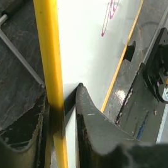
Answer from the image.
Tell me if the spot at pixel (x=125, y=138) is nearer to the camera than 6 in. Yep.
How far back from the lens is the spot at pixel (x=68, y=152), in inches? 6.4 in.
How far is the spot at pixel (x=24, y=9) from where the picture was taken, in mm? 246 mm.
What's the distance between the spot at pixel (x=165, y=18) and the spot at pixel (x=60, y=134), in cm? 57.4 cm.
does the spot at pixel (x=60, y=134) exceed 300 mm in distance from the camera Nope.
